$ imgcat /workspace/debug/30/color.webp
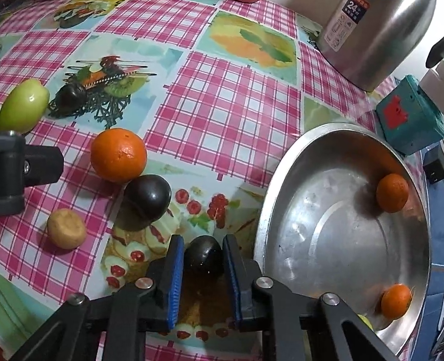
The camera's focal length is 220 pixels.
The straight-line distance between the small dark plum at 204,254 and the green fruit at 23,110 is 165 millimeters.
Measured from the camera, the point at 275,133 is 184 millimeters away.
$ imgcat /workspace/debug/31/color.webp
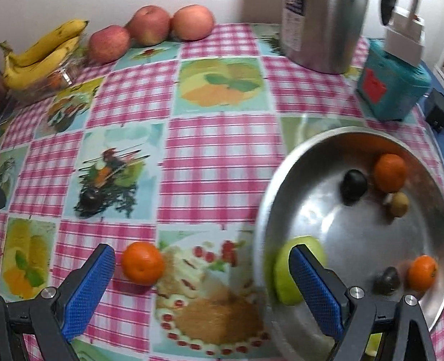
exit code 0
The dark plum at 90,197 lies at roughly 190 millimeters from the camera.
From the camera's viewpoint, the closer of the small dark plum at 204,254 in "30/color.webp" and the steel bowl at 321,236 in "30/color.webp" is the small dark plum.
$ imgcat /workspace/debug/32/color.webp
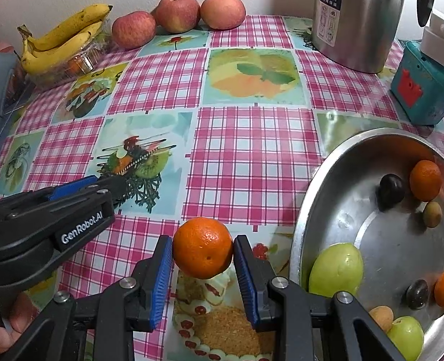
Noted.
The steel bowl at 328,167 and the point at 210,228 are 99 millimeters apart.
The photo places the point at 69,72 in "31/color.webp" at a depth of 294 millimeters.
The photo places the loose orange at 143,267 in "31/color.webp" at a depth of 152 millimeters.
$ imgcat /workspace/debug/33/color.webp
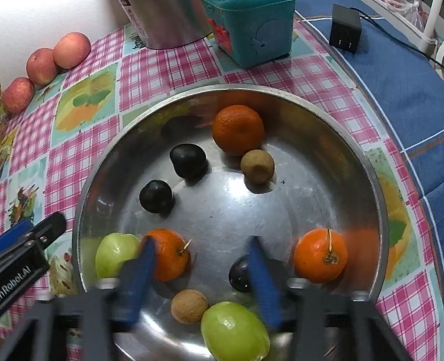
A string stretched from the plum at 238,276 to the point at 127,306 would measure 86 millimeters.
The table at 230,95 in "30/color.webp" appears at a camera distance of 187 millimeters.
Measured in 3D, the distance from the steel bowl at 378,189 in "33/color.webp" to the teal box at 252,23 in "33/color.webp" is 171 millimeters.
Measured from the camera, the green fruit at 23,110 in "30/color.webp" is 108 millimeters away.
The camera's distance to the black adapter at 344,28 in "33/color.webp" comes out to 184 millimeters.
